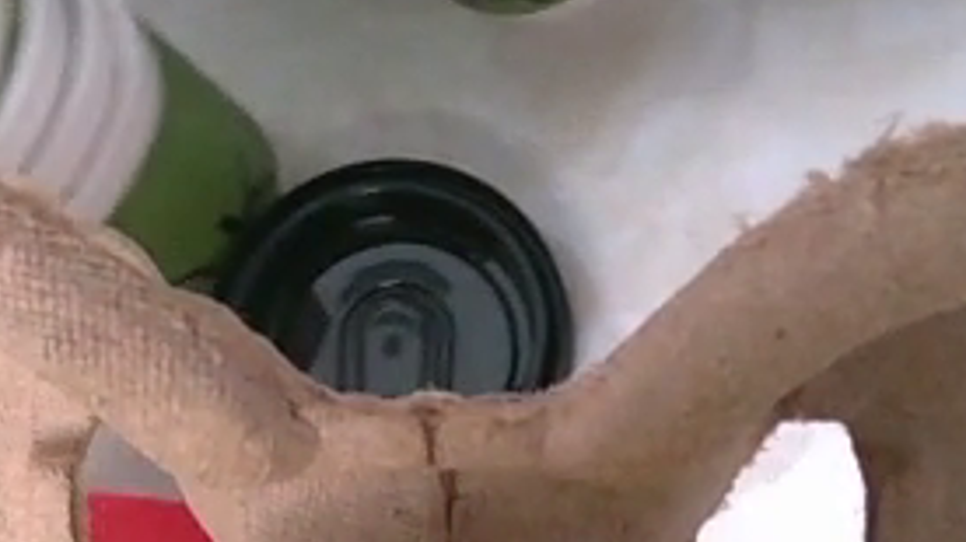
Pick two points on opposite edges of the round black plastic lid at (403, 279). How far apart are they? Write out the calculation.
True span ≈ 8.7 cm
Edges: (215, 279), (561, 279)
Span in pixels = 561 - 215 = 346 px
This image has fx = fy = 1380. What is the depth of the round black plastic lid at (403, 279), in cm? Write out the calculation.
Depth = focal length * true span / span in pixels = 1380 * 8.7 / 346 = 34.7 cm
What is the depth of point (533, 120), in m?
0.369
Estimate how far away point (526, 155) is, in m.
0.368
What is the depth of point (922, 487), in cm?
9.8
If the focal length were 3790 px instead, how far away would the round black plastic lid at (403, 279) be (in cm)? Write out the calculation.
Depth = focal length * true span / span in pixels = 3790 * 8.7 / 346 = 95.3 cm
